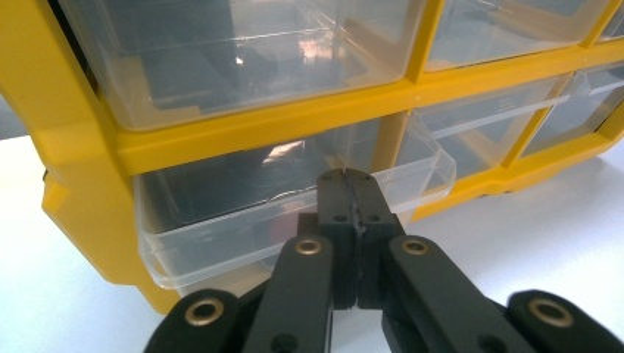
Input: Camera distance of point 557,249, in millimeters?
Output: 226 mm
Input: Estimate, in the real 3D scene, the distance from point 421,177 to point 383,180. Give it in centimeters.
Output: 1.5 cm
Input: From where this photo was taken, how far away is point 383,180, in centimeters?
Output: 11.1 cm
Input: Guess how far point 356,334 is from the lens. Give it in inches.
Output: 7.0 in
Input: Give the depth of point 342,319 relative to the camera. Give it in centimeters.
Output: 18.4 cm
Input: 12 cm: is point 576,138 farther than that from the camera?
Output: yes
